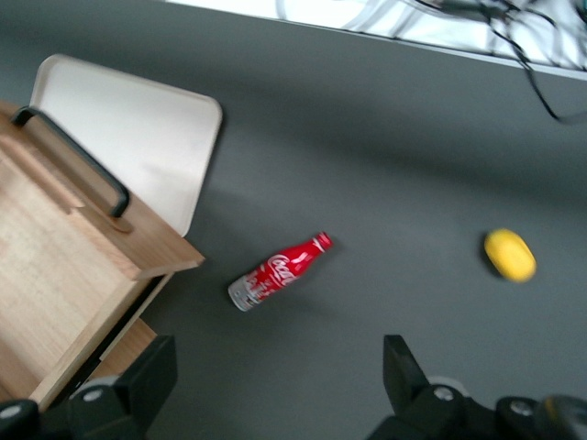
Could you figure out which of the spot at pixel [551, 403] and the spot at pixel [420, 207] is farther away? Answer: the spot at pixel [420, 207]
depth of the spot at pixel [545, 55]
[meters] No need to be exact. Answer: 0.54 m
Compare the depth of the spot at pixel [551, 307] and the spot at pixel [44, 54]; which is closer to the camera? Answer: the spot at pixel [551, 307]
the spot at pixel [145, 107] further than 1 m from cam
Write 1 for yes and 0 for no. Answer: 0
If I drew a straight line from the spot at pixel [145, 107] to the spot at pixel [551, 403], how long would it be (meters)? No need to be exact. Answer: 0.70 m
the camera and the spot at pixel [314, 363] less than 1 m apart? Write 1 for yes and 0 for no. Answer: 1
